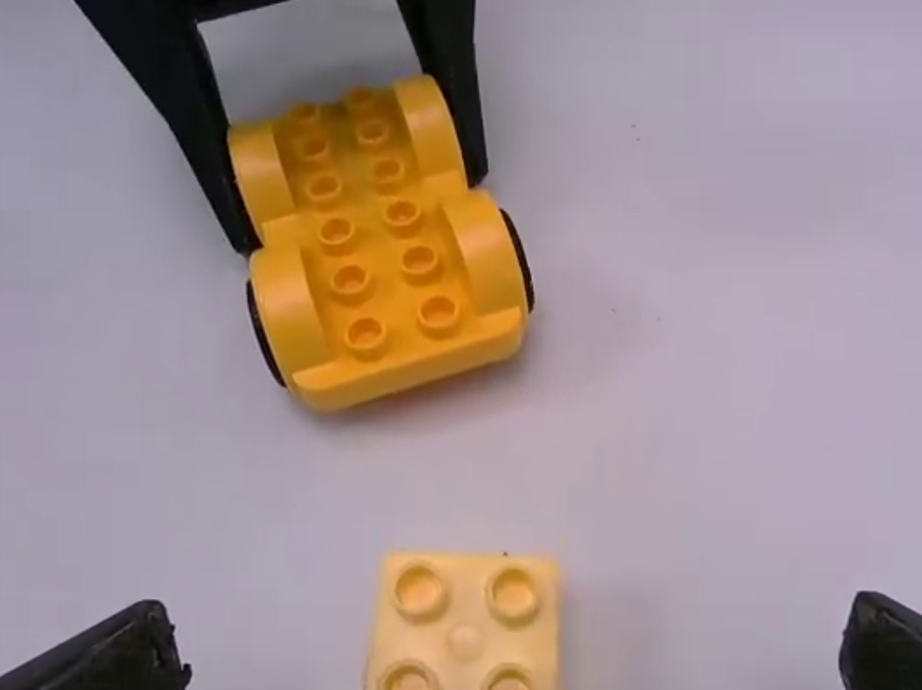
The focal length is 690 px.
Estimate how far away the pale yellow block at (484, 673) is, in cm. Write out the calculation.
True size ≈ 3.1 cm
Endpoints: (368, 673), (560, 673)
Size in the image = 560 − 368 = 192 px
Distance from the camera = focal length × true size ÷ size in the image = 690 × 3.1 ÷ 192 = 11.1 cm
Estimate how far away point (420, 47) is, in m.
0.18
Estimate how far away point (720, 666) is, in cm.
13.0
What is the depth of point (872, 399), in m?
0.16
